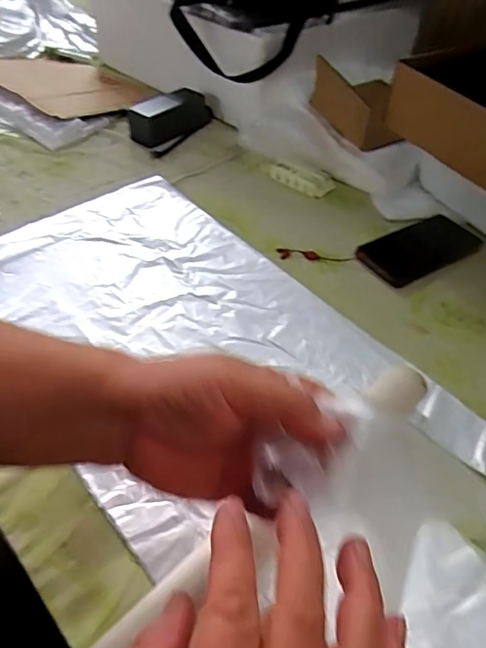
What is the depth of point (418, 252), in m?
0.61
